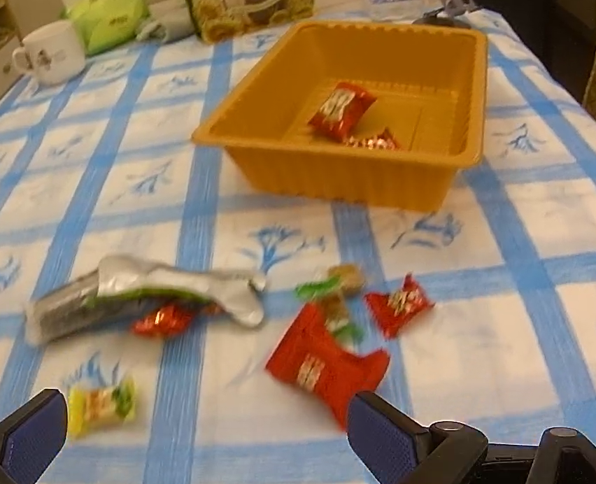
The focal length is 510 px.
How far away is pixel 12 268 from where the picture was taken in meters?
0.403

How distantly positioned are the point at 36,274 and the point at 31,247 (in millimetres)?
39

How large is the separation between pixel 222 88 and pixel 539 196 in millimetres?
384

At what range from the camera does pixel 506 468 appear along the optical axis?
83mm

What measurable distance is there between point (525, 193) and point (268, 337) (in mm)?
244

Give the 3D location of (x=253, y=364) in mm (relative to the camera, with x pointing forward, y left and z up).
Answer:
(309, 26, -74)

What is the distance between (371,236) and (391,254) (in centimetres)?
2.3

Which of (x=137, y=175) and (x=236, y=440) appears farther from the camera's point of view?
(x=137, y=175)

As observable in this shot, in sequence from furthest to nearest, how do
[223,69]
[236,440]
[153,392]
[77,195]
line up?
1. [223,69]
2. [77,195]
3. [153,392]
4. [236,440]

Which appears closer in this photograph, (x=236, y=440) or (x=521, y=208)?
(x=236, y=440)

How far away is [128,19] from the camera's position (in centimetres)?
80.0

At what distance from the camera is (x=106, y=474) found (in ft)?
0.848

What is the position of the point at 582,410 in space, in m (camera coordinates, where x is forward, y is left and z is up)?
(0.260, -0.168, -0.092)

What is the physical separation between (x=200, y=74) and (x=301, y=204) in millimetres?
325

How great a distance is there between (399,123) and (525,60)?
24.1 cm

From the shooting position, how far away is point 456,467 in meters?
0.078

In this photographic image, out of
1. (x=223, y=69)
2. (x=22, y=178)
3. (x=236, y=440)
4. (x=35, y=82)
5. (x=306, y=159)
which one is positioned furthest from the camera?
(x=35, y=82)

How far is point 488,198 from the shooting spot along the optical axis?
0.403 m

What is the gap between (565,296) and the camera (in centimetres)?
32.2

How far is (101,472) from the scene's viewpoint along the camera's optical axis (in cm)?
25.9

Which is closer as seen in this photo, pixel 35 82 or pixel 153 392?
pixel 153 392

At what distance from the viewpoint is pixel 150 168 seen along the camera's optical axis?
0.491 m

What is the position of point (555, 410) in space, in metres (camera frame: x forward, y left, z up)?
(0.263, -0.151, -0.091)
